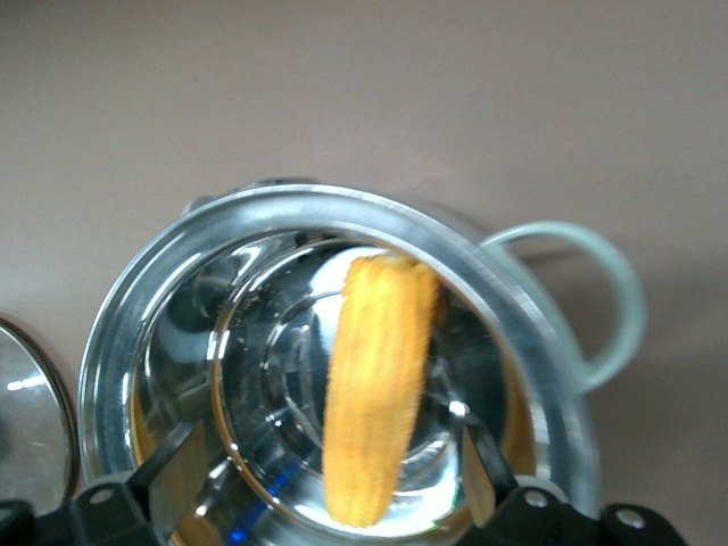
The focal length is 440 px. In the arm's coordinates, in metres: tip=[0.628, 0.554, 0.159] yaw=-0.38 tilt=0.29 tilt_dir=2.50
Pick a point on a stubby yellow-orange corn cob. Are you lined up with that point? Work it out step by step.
Stubby yellow-orange corn cob: pixel (375, 387)
Spot straight below the gripper: (375, 390)
Error right in the image: about -0.001 m
Error up in the image: about 0.002 m
Image right, in the arm's axes = (cos(yaw), sin(yaw)) = (cos(-0.38), sin(-0.38)) = (0.929, -0.371)
Image up, in the arm's axes = (-sin(yaw), cos(yaw)) = (0.371, 0.929)
Move = error right * image right + error up * image up = -0.001 * (0.929, -0.371) + 0.002 * (0.371, 0.929) = (0.000, 0.002) m
New position = tip + move = (0.628, 0.554) + (0.000, 0.002) = (0.628, 0.556) m
Distance to move = sqrt(0.000^2 + 0.002^2) = 0.002 m
Lined up (within 0.02 m)? 0.002 < 0.02, so yes
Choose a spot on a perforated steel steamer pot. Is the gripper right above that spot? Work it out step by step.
Perforated steel steamer pot: pixel (213, 329)
Spot straight below the gripper: (375, 390)
Error right in the image: about -0.115 m
Error up in the image: about 0.021 m
Image right, in the arm's axes = (cos(yaw), sin(yaw)) = (cos(-0.38), sin(-0.38)) = (0.929, -0.371)
Image up, in the arm's axes = (-sin(yaw), cos(yaw)) = (0.371, 0.929)
Move = error right * image right + error up * image up = -0.115 * (0.929, -0.371) + 0.021 * (0.371, 0.929) = (-0.099, 0.062) m
New position = tip + move = (0.628, 0.554) + (-0.099, 0.062) = (0.529, 0.616) m
Distance to move = sqrt((-0.099)^2 + 0.062^2) = 0.117 m
Lined up (within 0.02 m)? 0.117 >= 0.02, so no
